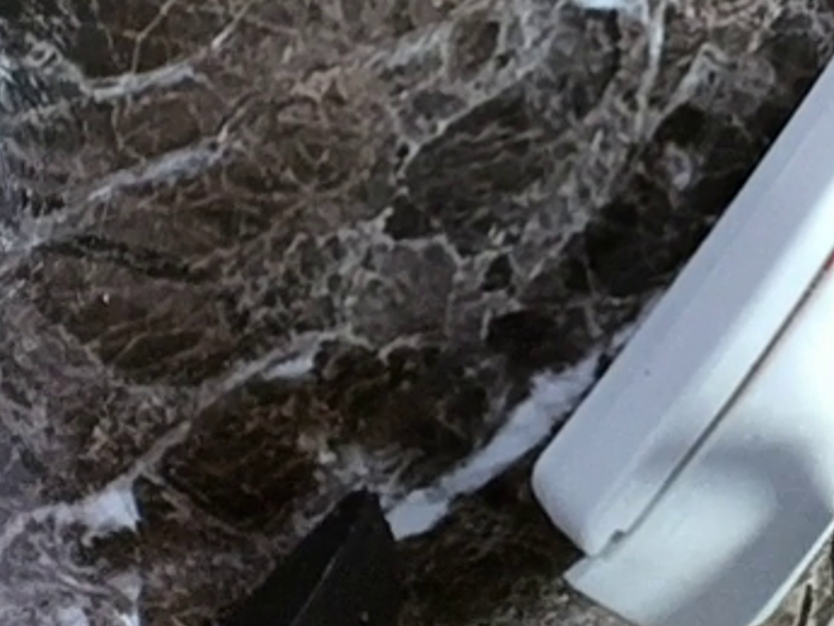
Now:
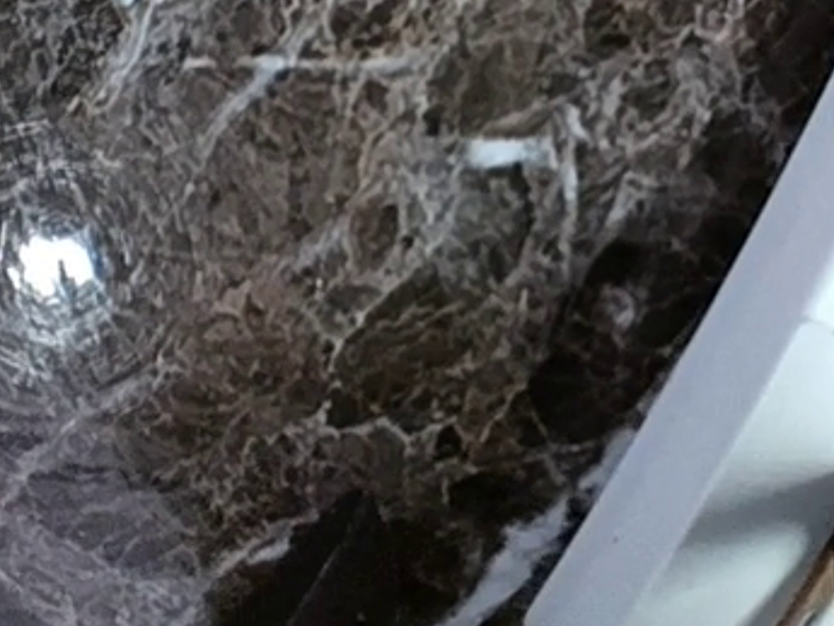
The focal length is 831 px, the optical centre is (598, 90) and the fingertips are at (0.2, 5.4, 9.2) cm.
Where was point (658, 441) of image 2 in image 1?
[696, 283]
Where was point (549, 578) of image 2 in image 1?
[566, 426]
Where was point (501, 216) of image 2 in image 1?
[591, 56]
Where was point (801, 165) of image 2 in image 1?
out of view
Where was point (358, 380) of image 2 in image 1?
[425, 191]
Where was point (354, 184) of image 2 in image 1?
out of view
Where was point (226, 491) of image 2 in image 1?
[258, 291]
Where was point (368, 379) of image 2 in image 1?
[435, 192]
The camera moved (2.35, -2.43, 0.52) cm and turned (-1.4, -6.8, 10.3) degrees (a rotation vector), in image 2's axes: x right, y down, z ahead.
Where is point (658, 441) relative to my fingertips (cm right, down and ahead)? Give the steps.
Same point in image 1: (696, 283)
Lens distortion: too large to triangulate
Depth ≈ 9.6 cm
Right of the camera ≈ 0.7 cm
Down from the camera ≈ 4.3 cm
From the fingertips = (right, down, depth) - fingertips = (0.7, 4.3, 9.6) - (0.2, 5.4, 9.2) = (0.5, -1.1, 0.4) cm
If I closed now, would that point be between the fingertips? maybe
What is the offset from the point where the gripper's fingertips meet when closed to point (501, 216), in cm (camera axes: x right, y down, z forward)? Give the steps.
Same point in image 1: (591, 56)
Lens distortion: small
With the camera's turn undone = (591, 56) rotated by (1.4, 6.8, -10.3) degrees = (682, 28)
Disparity in y = 28 - 216 = -188 px
Pixels from centre = 28 - 90 = -62 px
Depth = (focal length × move down - pixels from centre × move ahead) / disparity = (831 × (-2.43) - (-62) × 0.52) / (-188) = (-2019.33 - (-32.24)) / (-188) = -1987.09 / (-188) = 10.6 cm
Right of the camera = (x - centre x) × depth / focal length = (501 - 598) × 10.6 / 831 = -1.2 cm
Down from the camera = (y - centre y) × depth / focal length = (216 - 90) × 10.6 / 831 = 1.6 cm
From the fingertips = (right, down, depth) - fingertips = (-1.2, 1.6, 10.6) - (0.2, 5.4, 9.2) = (-1.4, -3.8, 1.4) cm
If I closed now, would that point be between the fingertips? no
